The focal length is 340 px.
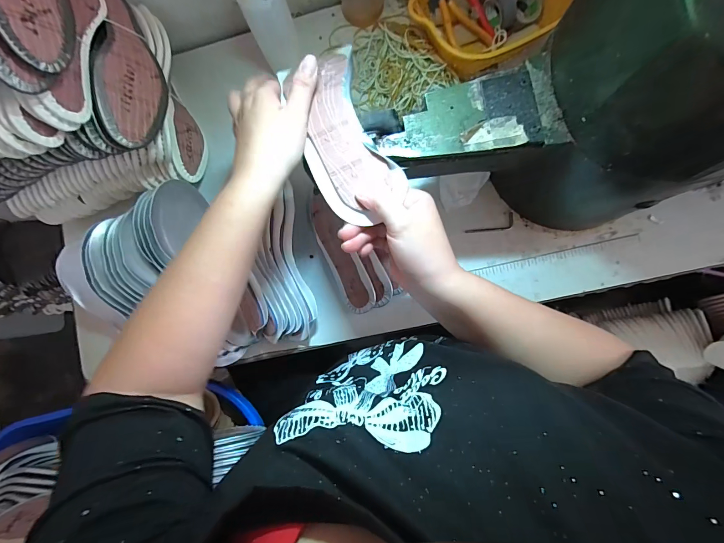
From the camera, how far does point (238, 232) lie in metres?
0.301

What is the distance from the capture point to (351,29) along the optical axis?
1.746 ft

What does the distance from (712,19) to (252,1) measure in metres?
0.428

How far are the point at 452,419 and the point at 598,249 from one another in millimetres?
398

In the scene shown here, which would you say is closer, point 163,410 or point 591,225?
point 163,410

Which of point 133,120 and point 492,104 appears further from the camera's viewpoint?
point 133,120

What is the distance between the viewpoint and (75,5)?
33.9 centimetres

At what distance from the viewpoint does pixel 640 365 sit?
302mm

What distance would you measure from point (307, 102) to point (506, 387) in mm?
298

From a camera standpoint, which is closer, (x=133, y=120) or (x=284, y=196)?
(x=133, y=120)

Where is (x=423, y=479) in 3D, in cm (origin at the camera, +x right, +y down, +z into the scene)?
(3.6, 12.2, 19.7)

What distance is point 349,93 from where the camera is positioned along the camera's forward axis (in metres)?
0.341

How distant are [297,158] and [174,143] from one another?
25.6 cm

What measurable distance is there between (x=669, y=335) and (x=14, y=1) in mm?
1099

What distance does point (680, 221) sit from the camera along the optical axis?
18.33 inches

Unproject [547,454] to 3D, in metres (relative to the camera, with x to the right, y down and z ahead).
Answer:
(0.100, 0.099, 0.183)

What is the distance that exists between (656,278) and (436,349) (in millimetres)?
375

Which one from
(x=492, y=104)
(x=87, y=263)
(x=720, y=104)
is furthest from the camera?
(x=87, y=263)

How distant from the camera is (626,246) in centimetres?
47.9

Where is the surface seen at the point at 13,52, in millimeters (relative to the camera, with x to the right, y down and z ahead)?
(-276, -173, 267)

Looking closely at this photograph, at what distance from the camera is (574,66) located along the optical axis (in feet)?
0.948

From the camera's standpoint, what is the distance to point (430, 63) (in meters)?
0.480

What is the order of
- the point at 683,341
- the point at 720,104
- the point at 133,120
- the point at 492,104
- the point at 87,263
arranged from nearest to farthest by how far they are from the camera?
1. the point at 720,104
2. the point at 492,104
3. the point at 133,120
4. the point at 87,263
5. the point at 683,341
